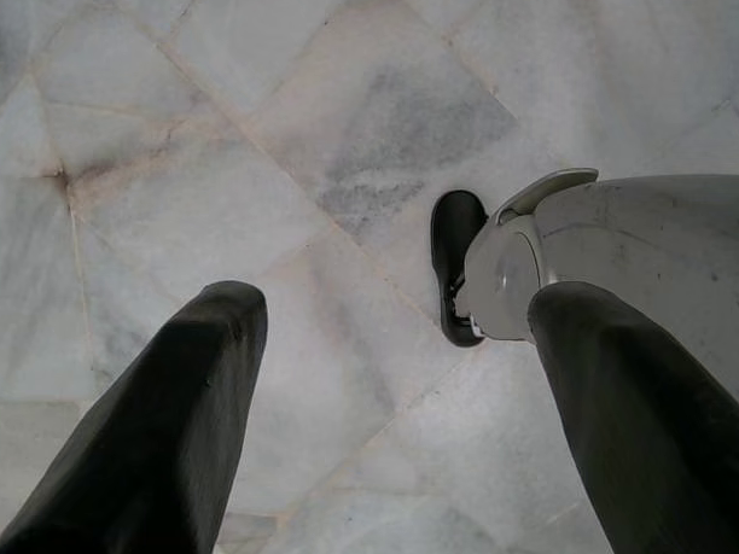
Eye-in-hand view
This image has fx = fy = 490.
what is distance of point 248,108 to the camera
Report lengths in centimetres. approx. 61 cm
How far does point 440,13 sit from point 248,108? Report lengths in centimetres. approx. 26 cm
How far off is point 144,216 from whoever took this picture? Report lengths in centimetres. approx. 64 cm
